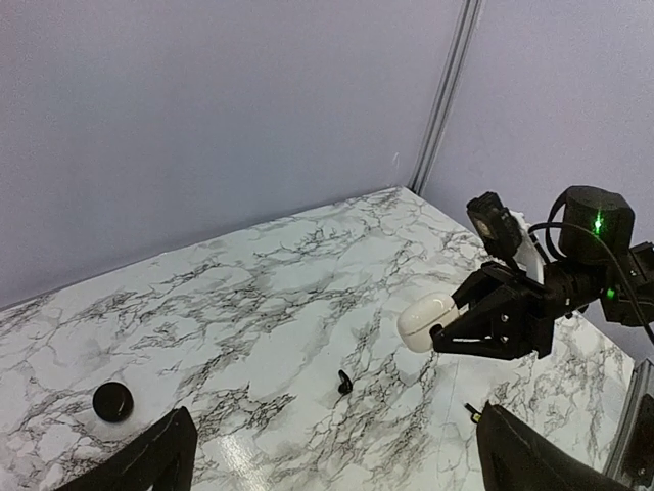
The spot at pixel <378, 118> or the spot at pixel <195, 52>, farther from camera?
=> The farther one is the spot at pixel <378, 118>.
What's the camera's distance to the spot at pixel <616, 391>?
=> Somewhere near 43 centimetres.
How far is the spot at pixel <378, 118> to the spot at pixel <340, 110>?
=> It comes to 11 centimetres.
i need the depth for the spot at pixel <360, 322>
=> Roughly 49 centimetres from the viewpoint.
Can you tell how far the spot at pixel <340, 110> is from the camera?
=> That's 61 centimetres.
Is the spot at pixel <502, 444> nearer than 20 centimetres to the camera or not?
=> Yes.
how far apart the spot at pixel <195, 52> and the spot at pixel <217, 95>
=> Roughly 8 centimetres in a straight line.
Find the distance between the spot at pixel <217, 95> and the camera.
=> Its depth is about 45 centimetres.
